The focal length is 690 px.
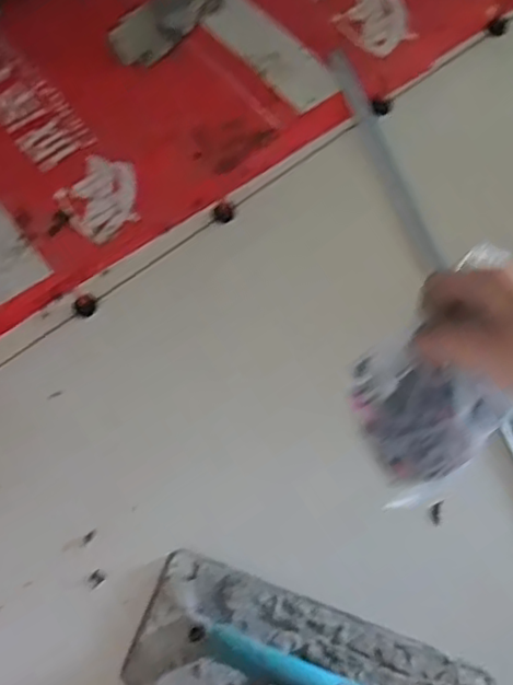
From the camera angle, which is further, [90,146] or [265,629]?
[90,146]

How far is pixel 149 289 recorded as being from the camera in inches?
34.40

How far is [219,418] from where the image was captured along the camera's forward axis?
2.662ft

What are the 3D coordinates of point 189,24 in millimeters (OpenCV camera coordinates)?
(-98, -468, 1050)

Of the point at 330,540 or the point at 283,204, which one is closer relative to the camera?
the point at 330,540

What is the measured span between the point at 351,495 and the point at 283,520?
82mm

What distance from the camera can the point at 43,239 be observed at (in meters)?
0.922

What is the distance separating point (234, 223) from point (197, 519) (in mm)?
382

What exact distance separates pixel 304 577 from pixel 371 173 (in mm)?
510

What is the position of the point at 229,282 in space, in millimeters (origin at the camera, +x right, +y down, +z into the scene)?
(-35, -75, 886)

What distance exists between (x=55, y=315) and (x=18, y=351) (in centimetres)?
6.3

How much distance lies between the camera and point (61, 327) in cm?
85.8

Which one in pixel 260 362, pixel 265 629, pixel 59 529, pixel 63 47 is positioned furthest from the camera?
pixel 63 47

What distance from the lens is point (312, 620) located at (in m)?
0.689

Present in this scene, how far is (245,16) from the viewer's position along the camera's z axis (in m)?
1.087

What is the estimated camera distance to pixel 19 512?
76.6 centimetres

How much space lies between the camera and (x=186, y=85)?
3.439 ft

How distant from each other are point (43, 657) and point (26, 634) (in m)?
0.029

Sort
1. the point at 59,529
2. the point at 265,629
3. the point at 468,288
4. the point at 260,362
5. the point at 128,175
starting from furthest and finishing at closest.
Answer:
the point at 128,175 → the point at 260,362 → the point at 59,529 → the point at 265,629 → the point at 468,288

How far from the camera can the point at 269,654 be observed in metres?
0.632

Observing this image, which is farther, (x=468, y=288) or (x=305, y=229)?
(x=305, y=229)

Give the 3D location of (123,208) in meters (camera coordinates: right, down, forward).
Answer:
(-0.178, -0.178, 0.936)

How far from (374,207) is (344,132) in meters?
0.103
